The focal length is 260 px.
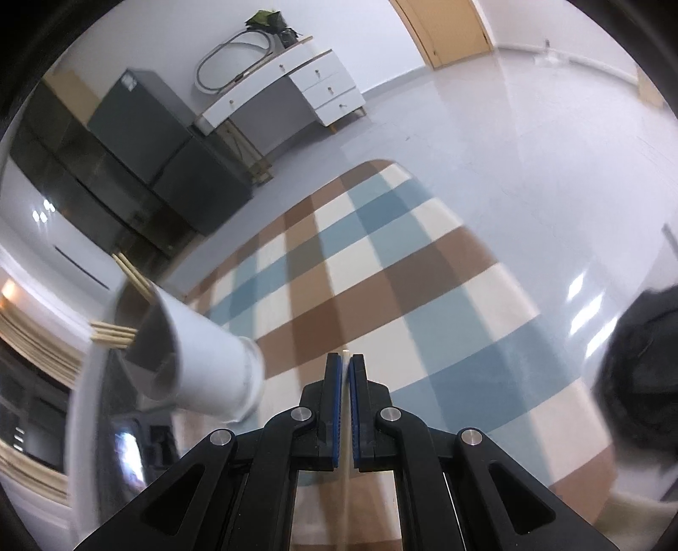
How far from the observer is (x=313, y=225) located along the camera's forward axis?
40.1 cm

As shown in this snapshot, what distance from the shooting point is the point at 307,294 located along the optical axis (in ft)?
1.065

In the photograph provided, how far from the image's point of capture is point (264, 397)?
27.4cm

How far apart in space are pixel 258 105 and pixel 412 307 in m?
2.183

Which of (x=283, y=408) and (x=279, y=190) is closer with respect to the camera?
(x=283, y=408)

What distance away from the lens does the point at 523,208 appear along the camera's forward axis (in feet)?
1.980

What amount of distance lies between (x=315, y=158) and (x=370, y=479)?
1682 millimetres

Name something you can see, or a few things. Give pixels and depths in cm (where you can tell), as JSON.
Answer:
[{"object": "glossy pale grey floor", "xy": [529, 148], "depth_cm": 68.7}, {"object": "dark grey cabinet", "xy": [140, 126]}]

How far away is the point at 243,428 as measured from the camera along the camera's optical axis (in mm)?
265

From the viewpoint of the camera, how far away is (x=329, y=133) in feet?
5.472

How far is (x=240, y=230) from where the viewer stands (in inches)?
58.17

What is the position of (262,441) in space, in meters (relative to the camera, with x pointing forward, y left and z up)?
(0.061, 0.023, -0.040)

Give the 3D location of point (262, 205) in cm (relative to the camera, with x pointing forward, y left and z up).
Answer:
(149.8, 51.4, 55.1)

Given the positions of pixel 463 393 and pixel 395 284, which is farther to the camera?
pixel 395 284

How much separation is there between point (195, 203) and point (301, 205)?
1521 mm

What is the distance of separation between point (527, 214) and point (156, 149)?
194.8 cm

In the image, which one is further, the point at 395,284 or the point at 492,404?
the point at 395,284

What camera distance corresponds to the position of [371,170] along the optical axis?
1.324 ft
